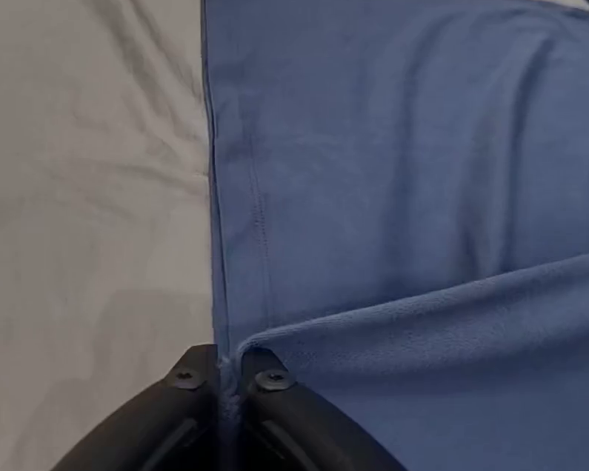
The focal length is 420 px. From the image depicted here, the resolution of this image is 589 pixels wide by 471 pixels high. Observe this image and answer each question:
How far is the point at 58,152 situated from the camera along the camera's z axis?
199mm

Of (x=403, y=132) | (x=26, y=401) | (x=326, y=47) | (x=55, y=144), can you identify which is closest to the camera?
(x=26, y=401)

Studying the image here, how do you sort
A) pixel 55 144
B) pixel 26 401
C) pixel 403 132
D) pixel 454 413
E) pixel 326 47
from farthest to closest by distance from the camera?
pixel 326 47 → pixel 403 132 → pixel 55 144 → pixel 454 413 → pixel 26 401

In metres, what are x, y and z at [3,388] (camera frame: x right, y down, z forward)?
(-0.118, 0.071, 0.144)

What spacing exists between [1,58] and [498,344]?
34.5cm

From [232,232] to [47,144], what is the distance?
0.382 feet

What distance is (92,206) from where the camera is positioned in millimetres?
189

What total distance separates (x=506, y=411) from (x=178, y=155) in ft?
0.662

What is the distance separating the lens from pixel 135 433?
0.226 feet

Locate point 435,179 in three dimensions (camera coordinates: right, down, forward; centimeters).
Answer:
(7.7, -2.8, 22.2)

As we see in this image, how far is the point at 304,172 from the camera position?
213 millimetres

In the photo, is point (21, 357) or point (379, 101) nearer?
point (21, 357)

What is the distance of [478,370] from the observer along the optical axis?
0.173 metres

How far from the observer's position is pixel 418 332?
171 mm

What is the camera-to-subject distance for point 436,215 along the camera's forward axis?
8.29 inches

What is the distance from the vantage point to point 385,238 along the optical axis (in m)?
0.200

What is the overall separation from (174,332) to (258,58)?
17.7 cm

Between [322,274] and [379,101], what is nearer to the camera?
[322,274]

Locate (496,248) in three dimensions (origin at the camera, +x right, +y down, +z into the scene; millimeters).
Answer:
(105, 10, 206)

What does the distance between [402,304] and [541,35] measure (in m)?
0.325

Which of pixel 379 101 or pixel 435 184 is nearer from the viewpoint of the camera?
pixel 435 184

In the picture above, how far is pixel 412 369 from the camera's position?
168 mm

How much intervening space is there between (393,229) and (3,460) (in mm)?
203
